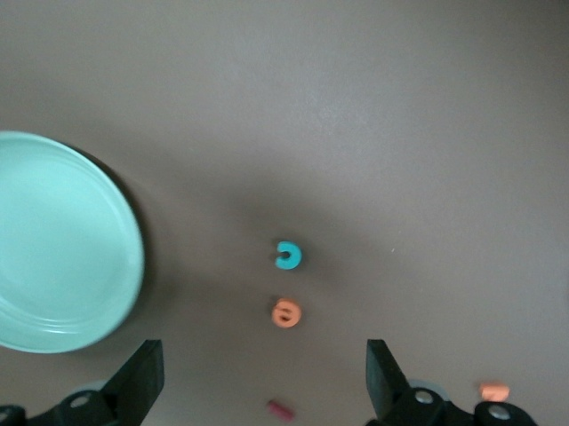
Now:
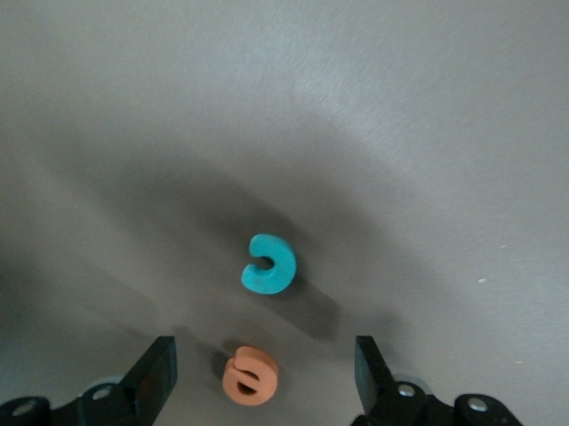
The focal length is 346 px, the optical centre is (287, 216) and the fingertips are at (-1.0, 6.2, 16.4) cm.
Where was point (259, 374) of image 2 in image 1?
[290, 310]
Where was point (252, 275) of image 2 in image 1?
[280, 261]
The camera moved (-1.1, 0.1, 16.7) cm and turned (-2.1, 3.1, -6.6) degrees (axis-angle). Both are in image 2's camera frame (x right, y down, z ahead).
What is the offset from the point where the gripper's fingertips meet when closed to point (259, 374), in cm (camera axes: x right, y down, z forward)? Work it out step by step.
Same point in image 1: (290, 310)
Lens distortion: small
Without the rotation = (290, 310) rotated by (2.1, -3.1, 6.6) degrees = (261, 295)
Shift in y = 295 − 374 = -79 px
Pixels from centre = 295 − 216 = 79 px
Depth = (focal length × move down − pixels from centre × move ahead) ÷ shift = (346 × 0.1 − 79 × 16.7) ÷ (-79) = (34.6 − 1319.3) ÷ (-79) = -1284.7 ÷ (-79) = 16.3 cm
Right of the camera = (x − centre x) × depth ÷ focal length = (259 − 287) × 16.3 ÷ 346 = -1.3 cm
Down from the camera = (y − centre y) × depth ÷ focal length = (374 − 216) × 16.3 ÷ 346 = 7.4 cm
Offset = (right, down, depth) − fingertips = (-1.3, 7.4, 16.3) − (-1.0, 6.2, 16.4) = (-0.3, 1.2, -0.1) cm
Would the fingertips close on that exact spot? maybe
